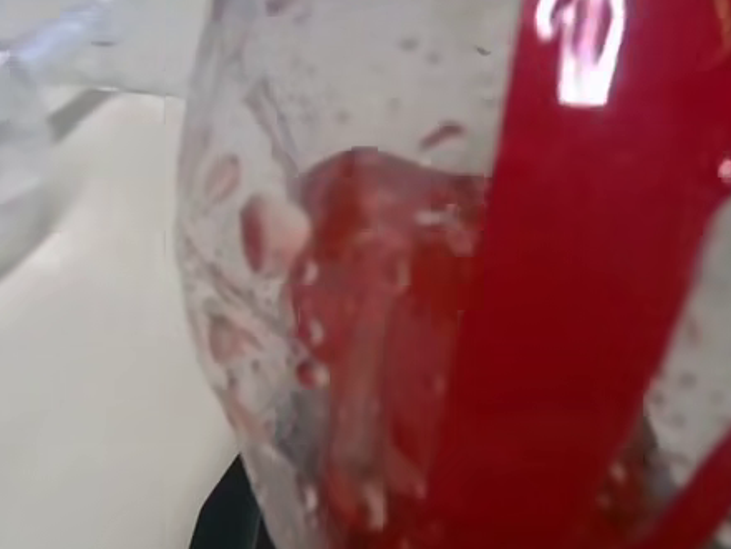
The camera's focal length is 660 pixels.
What's the 3D distance the point at [90, 70] to the point at [4, 510] in inches?
Answer:
8.0
What's the 3D distance the point at [42, 277] to the point at [241, 503] in inches?
Answer:
6.2
What's the 3D distance the point at [32, 262] to the point at [204, 523] in inches?
Answer:
6.4
What is the depth value of the point at [4, 510] in inches?
Answer:
5.6
Is the point at [60, 241] or the point at [90, 70] the nearer one?
Answer:
point at [60, 241]
distance camera the point at [241, 503]
Use inches.
Answer:
2.7
Report the depth value at the point at [32, 262]. Use inches.
Answer:
8.0
